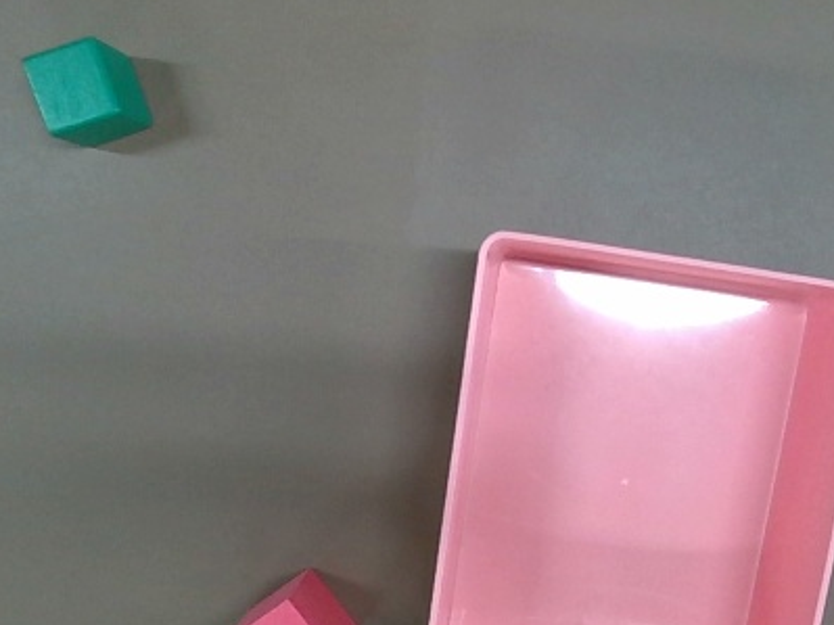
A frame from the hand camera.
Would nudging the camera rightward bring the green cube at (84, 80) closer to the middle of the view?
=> No
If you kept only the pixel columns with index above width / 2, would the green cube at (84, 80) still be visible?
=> No
